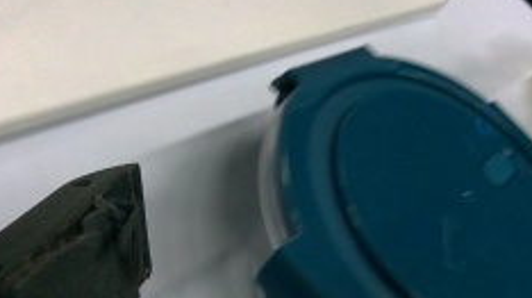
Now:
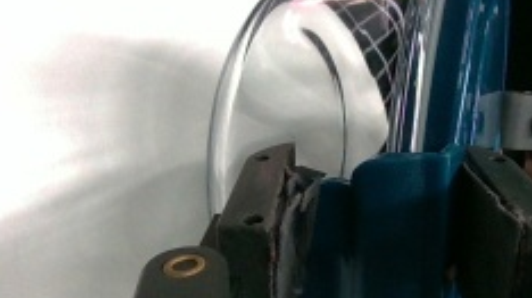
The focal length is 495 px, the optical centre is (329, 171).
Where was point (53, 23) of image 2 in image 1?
out of view
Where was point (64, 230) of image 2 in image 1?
out of view
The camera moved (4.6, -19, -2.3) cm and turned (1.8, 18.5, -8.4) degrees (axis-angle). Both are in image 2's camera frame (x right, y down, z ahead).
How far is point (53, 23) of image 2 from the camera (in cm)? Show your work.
Match in image 1: out of view, so can't triangulate
Depth by eye ≈ 40.5 cm
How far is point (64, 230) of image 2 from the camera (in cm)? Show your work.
Match in image 1: out of view, so can't triangulate
Depth by eye ≈ 32.5 cm
